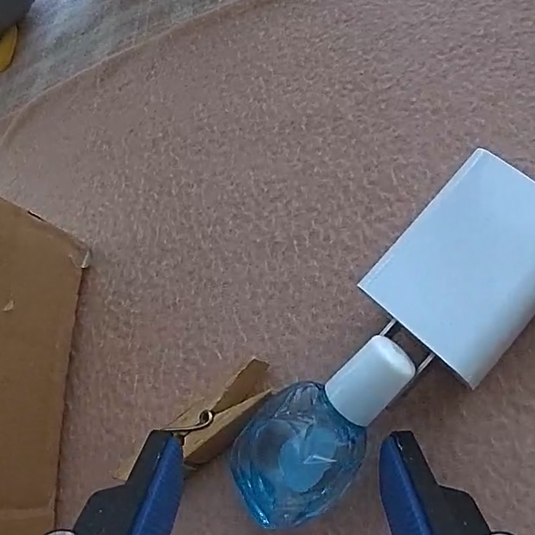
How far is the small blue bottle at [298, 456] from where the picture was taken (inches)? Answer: Roughly 4.7 inches from the viewpoint.
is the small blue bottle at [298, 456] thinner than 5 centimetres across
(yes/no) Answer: yes
